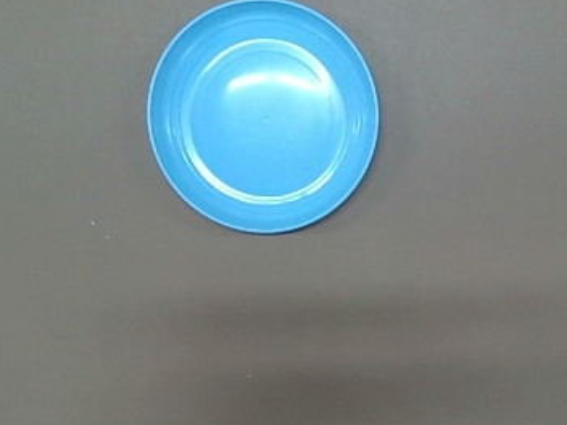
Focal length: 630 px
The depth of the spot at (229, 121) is 55.9 centimeters.
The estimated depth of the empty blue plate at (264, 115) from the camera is 55.6 centimeters.
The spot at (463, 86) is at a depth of 54.5 centimeters.
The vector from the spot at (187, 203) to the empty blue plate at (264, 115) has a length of 10.7 centimeters.
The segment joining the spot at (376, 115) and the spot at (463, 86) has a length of 8.5 centimeters.
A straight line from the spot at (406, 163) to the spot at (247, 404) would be 27.1 centimeters long.
